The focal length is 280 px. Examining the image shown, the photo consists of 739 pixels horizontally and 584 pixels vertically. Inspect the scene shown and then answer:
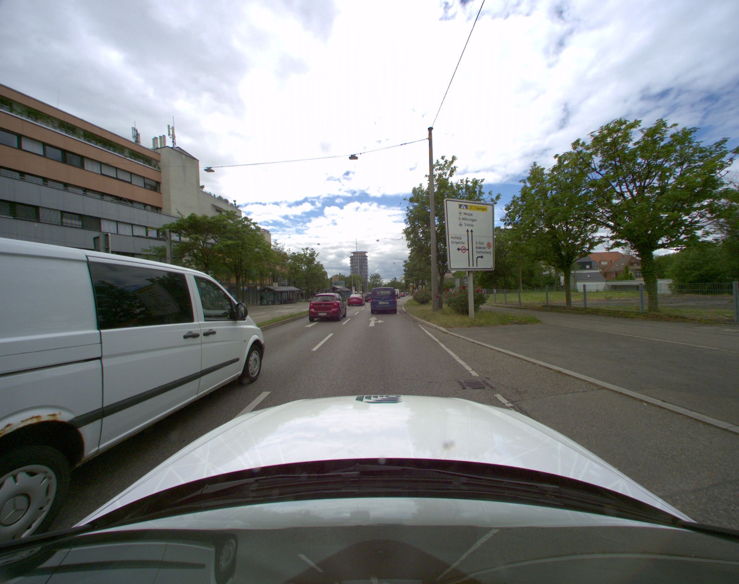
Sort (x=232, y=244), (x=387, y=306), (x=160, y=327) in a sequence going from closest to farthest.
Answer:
1. (x=160, y=327)
2. (x=387, y=306)
3. (x=232, y=244)

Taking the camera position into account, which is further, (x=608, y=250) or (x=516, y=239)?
(x=516, y=239)

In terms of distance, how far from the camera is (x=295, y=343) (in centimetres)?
830

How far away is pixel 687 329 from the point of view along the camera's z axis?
7352 mm

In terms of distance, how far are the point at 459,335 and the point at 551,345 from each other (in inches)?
106

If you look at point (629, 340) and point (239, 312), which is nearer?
point (239, 312)

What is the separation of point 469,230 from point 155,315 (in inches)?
456

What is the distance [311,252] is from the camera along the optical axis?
72.1 m

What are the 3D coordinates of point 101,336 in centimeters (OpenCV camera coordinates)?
(-207, 35, 210)

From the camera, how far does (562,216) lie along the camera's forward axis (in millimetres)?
10929

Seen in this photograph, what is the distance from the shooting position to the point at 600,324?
906cm

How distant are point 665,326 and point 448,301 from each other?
8076 mm

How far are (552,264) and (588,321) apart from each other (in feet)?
20.6

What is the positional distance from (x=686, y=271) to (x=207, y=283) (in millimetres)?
45739

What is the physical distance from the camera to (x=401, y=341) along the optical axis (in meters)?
8.45

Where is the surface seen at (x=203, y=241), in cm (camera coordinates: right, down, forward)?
(-2085, -583, 3357)

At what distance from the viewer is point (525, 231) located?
18048mm

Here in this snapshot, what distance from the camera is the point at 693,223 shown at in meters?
10.2

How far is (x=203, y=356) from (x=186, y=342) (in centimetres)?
41

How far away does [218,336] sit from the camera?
12.1ft

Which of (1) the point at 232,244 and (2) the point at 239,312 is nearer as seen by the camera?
(2) the point at 239,312

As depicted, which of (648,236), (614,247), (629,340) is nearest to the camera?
(629,340)

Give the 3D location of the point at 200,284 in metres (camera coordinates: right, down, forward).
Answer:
(-2.36, -0.08, 3.73)
